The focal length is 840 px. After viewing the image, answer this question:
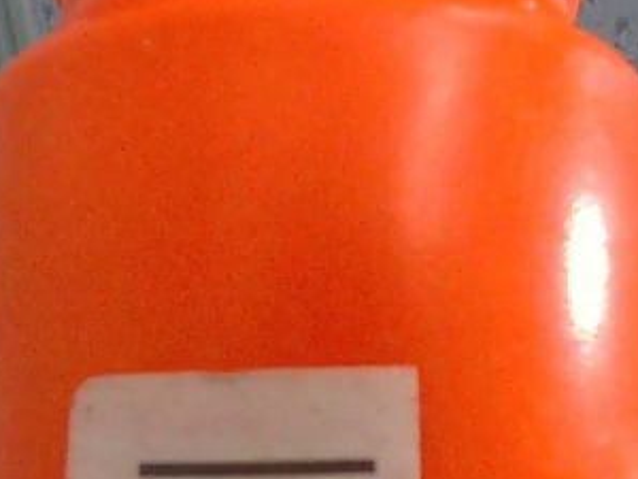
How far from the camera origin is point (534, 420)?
4.6 cm

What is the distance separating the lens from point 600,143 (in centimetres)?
5.3

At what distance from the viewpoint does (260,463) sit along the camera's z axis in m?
0.042

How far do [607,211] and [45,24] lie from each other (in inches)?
29.61

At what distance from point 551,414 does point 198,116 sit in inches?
1.01

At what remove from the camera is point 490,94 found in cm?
4.8

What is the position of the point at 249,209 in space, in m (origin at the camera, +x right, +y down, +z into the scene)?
(-0.004, -0.002, 0.045)

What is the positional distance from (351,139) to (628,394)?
2.3 cm

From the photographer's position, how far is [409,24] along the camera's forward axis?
48 millimetres

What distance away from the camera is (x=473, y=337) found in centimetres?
4.5

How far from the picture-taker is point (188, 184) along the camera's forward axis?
0.046 metres

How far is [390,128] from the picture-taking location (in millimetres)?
46

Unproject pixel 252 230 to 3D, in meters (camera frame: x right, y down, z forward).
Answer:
(-0.004, 0.000, 0.045)
